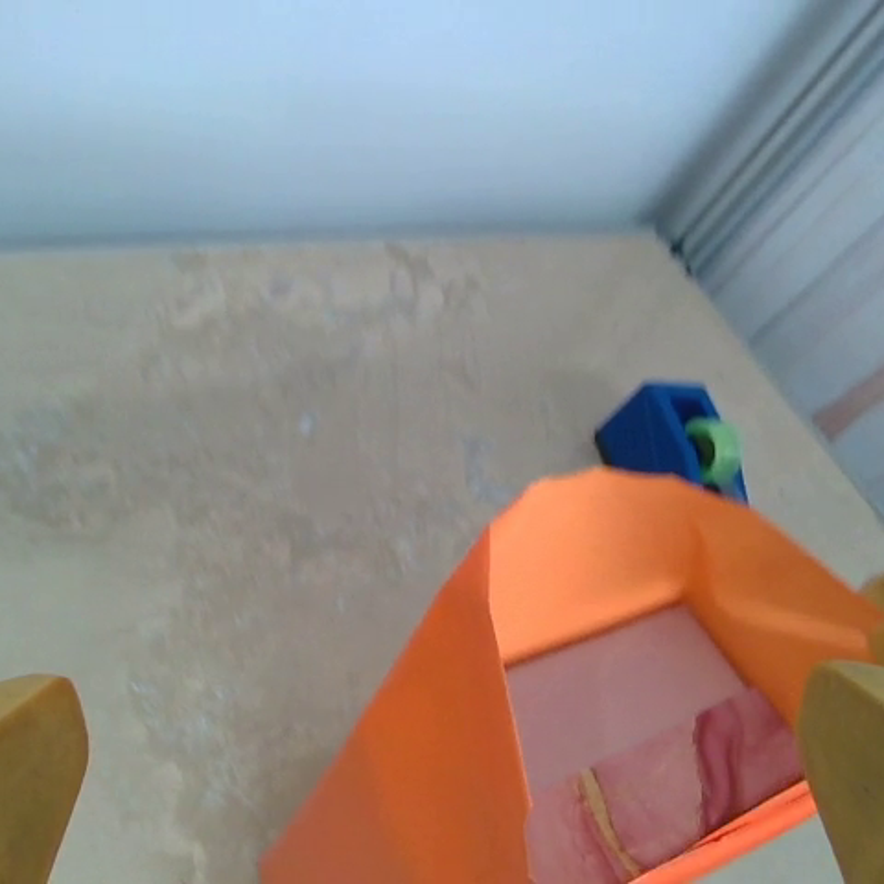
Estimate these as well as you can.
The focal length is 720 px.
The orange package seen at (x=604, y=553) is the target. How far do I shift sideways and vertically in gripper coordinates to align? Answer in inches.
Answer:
right: 2.3 in / down: 2.8 in
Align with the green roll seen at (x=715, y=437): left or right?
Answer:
right
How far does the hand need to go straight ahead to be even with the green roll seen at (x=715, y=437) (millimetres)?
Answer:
356 mm
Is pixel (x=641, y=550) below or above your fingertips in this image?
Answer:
above
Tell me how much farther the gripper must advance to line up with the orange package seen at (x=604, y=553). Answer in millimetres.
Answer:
134 mm
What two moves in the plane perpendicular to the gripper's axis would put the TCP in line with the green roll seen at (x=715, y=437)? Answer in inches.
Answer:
right: 7.3 in / down: 5.3 in
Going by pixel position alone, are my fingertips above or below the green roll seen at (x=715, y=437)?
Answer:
below
